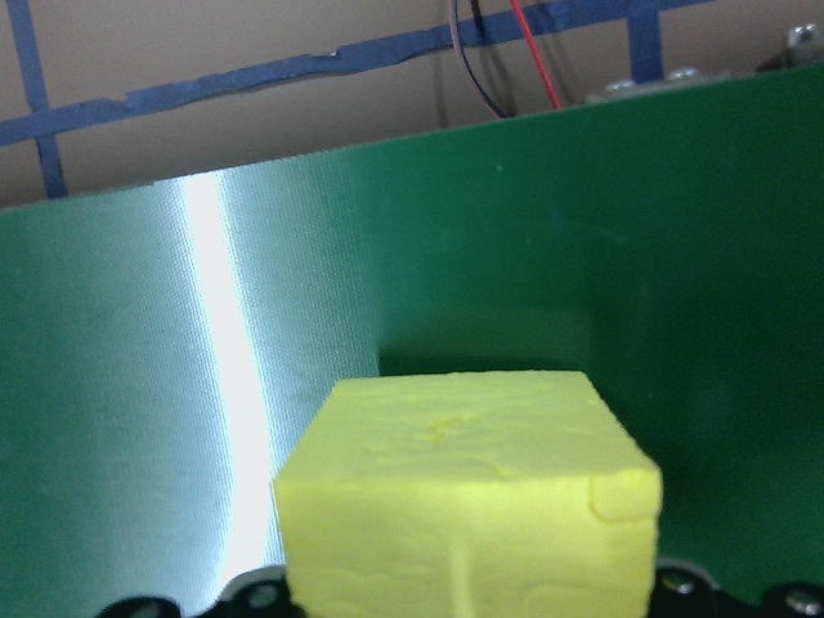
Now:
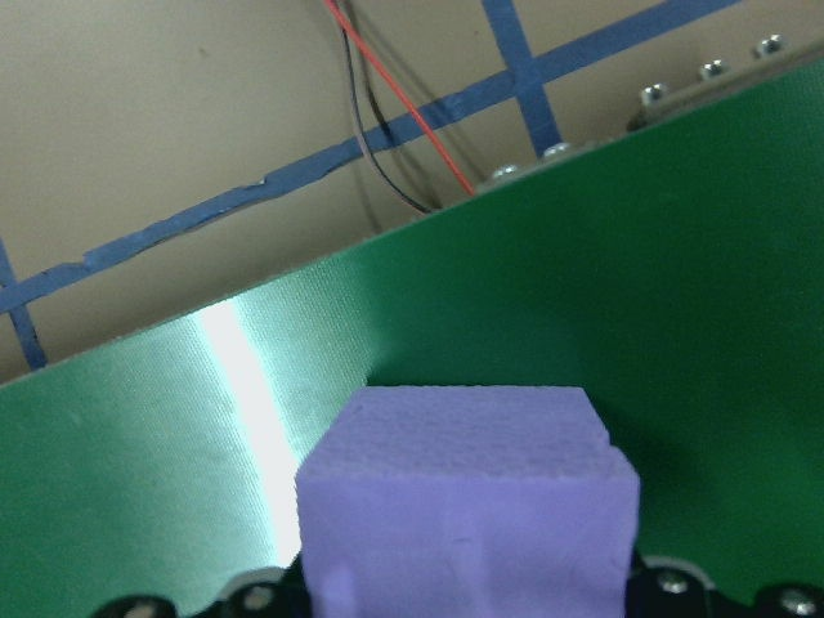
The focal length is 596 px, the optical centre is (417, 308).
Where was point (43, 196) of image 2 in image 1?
[93, 20]
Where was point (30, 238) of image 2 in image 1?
[71, 64]
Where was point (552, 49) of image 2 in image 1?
out of view
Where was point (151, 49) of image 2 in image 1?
out of view
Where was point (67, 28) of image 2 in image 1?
out of view
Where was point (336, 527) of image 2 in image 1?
moved
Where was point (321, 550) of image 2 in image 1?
moved
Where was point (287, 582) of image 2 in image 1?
on the gripper
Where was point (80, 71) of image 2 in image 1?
out of view
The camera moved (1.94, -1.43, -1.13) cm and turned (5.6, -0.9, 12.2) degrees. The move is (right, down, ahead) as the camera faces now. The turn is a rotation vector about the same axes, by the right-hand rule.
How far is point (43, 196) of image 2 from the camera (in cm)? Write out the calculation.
Same point in image 1: (93, 20)
Lens distortion: small
Without the rotation = (93, 20) rotated by (-5.6, 0.9, -12.2) degrees = (71, 160)
Disparity in y = 160 − 196 = -36 px
Pixels from centre = 160 − 308 = -148 px
Depth = (focal length × move down − pixels from centre × move ahead) ÷ disparity = (596 × (-1.43) − (-148) × (-1.13)) ÷ (-36) = (-852.28 − 167.24) ÷ (-36) = -1019.52 ÷ (-36) = 28.3 cm
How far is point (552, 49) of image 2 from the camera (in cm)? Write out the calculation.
Same point in image 1: out of view, so can't triangulate
Estimated depth ≈ 23.4 cm
